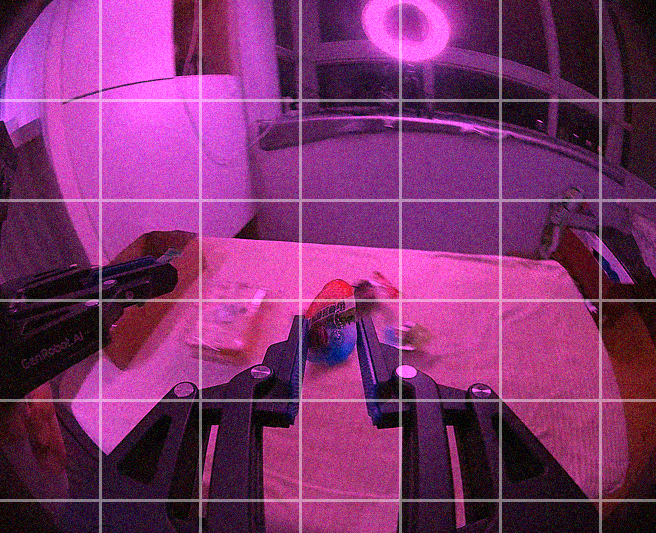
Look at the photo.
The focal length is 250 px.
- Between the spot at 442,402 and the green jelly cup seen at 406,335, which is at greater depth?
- the green jelly cup seen at 406,335
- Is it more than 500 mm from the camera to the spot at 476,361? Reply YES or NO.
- NO
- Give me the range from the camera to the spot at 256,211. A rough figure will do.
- 906 mm
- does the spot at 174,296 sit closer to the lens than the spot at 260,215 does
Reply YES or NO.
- YES
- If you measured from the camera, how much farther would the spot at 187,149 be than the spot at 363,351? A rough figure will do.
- 421 mm
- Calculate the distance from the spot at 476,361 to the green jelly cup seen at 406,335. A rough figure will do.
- 89 mm
